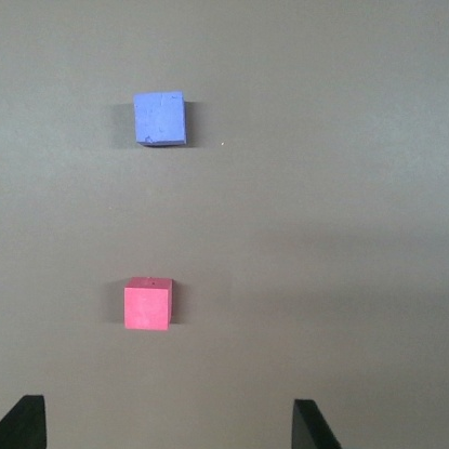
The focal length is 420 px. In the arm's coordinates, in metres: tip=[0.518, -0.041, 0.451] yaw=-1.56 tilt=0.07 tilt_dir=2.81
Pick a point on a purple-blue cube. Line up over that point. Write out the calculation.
Purple-blue cube: pixel (160, 110)
Spot straight below the gripper: (196, 259)
Offset right in the image ≈ -0.038 m
Offset up in the image ≈ 0.195 m
Image right, in the arm's axes = (cos(yaw), sin(yaw)) = (cos(-1.56), sin(-1.56)) = (0.011, -1.000)
Image up, in the arm's axes = (-sin(yaw), cos(yaw)) = (1.000, 0.011)
Move = offset right × image right + offset up × image up = -0.038 × (0.011, -1.000) + 0.195 × (1.000, 0.011) = (0.195, 0.040) m
Target = tip + move = (0.518, -0.041) + (0.195, 0.040) = (0.713, -0.001) m
Length of the move = √(0.195² + 0.040²) = 0.199 m
Lined up before the move (within 0.02 m)? 0.199 ≥ 0.02, so no
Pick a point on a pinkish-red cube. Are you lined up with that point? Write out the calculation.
Pinkish-red cube: pixel (147, 294)
Spot straight below the gripper: (196, 259)
Offset right in the image ≈ -0.064 m
Offset up in the image ≈ -0.039 m
Image right, in the arm's axes = (cos(yaw), sin(yaw)) = (cos(-1.56), sin(-1.56)) = (0.011, -1.000)
Image up, in the arm's axes = (-sin(yaw), cos(yaw)) = (1.000, 0.011)
Move = offset right × image right + offset up × image up = -0.064 × (0.011, -1.000) + (-0.039) × (1.000, 0.011) = (-0.040, 0.064) m
Target = tip + move = (0.518, -0.041) + (-0.040, 0.064) = (0.478, 0.023) m
Length of the move = √((-0.040)² + 0.064²) = 0.075 m
Lined up (within 0.02 m)? 0.075 ≥ 0.02, so no
